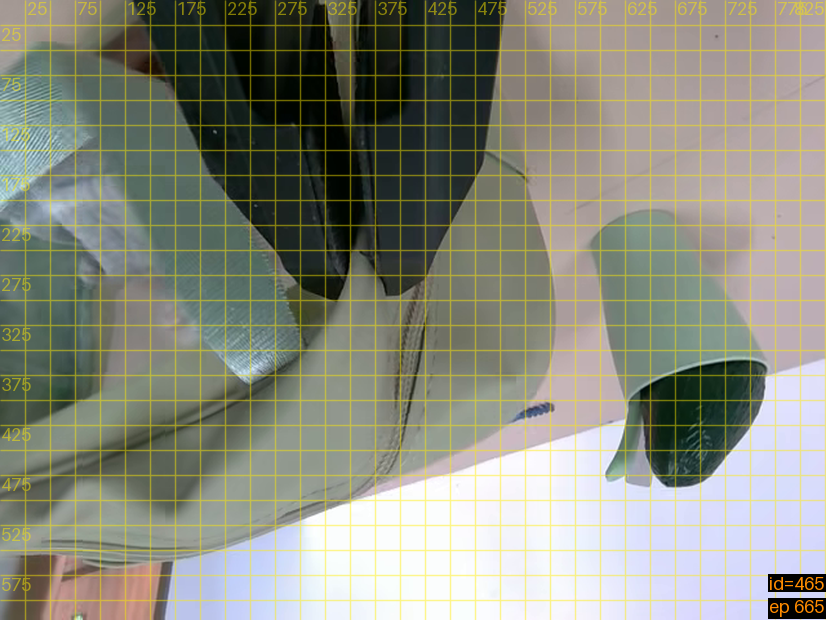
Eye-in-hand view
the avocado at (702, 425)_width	53 millimeters
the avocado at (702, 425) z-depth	246 millimeters
